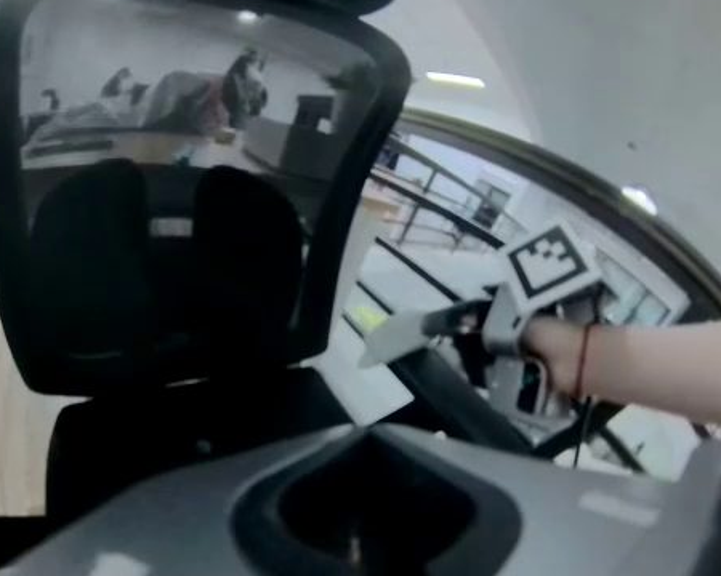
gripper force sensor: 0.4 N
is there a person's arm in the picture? yes, a bare arm reaches in from the right side.
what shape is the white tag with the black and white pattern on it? roughly square
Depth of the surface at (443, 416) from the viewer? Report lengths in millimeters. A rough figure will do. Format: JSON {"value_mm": 245}
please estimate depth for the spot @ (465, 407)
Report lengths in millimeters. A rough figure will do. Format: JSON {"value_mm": 255}
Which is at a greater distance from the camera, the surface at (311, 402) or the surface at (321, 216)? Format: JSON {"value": "surface at (311, 402)"}
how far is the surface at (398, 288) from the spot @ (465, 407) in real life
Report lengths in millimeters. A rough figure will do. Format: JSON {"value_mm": 2024}
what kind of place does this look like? it looks like an indoor room with pale walls and ceiling lights, maybe an office or lab.
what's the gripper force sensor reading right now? 0.4 N
